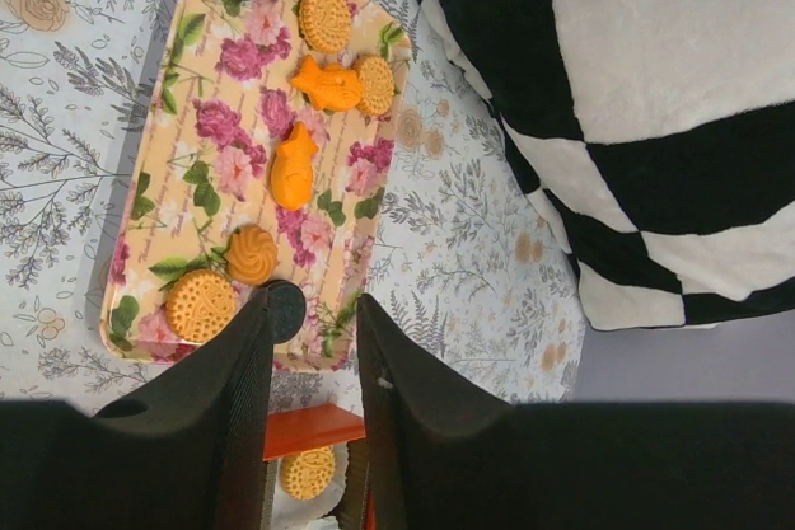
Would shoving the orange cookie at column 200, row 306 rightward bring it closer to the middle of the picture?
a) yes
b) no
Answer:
a) yes
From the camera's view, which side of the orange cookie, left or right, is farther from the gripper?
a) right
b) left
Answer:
b) left
